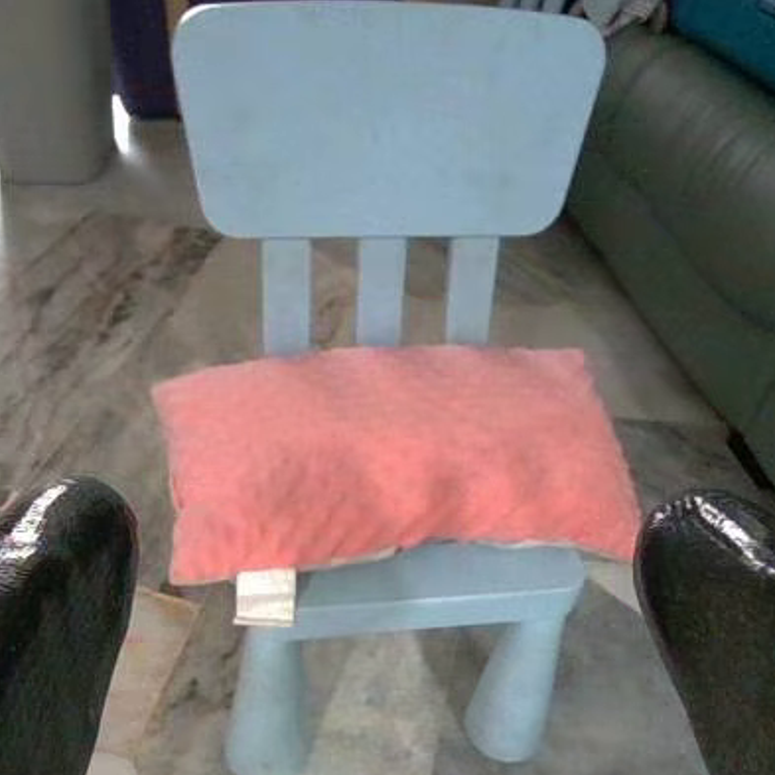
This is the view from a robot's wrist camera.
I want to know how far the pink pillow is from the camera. About 0.665m.
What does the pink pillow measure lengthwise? About 0.393m.
